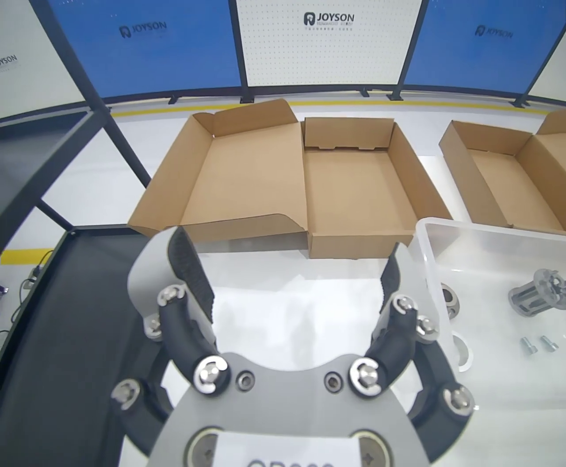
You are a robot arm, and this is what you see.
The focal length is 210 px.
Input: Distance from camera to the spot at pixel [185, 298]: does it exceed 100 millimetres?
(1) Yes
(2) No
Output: 2
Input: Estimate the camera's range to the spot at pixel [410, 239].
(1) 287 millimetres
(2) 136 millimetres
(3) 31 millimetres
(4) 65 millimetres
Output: 1
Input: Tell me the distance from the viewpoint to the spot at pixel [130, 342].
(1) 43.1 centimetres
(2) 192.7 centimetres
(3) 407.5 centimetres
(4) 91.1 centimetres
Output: 1
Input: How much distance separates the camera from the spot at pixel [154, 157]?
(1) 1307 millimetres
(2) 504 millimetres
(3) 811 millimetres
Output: 1
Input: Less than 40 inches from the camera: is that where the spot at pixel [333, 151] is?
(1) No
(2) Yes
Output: 2
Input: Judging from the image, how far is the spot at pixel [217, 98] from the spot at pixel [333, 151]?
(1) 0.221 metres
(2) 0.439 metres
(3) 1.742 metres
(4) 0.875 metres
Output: 3
